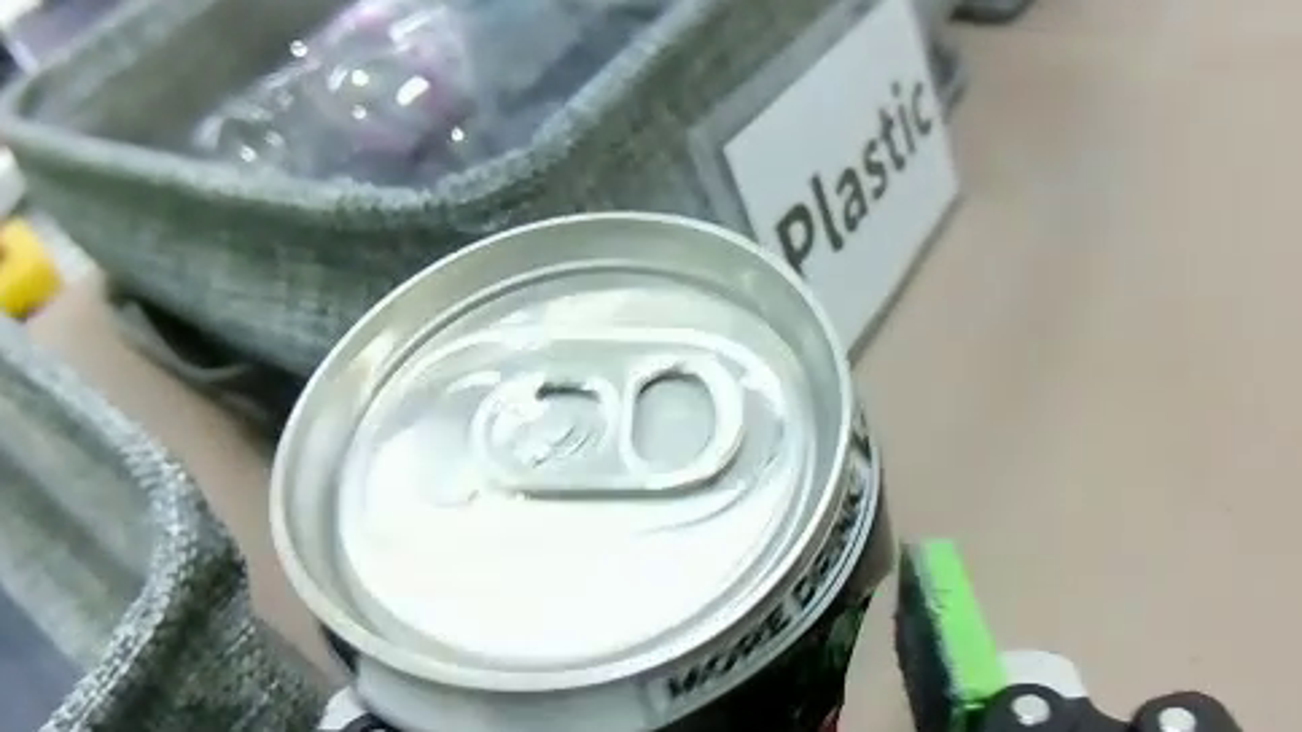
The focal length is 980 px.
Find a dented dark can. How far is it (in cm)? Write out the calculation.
Position in the image: (579, 523)
Edge pixels: (355, 676), (848, 378)
Span in pixels = sqrt((848 - 355)^2 + (676 - 378)^2) = 576 px
Actual span: about 4.9 cm
Depth = focal length * actual span / span in pixels = 980 * 4.9 / 576 = 8.3 cm
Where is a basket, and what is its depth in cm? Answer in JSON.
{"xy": [270, 262], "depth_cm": 19.2}
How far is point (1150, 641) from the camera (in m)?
0.190
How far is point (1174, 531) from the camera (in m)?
0.211
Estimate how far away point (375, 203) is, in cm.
16.7
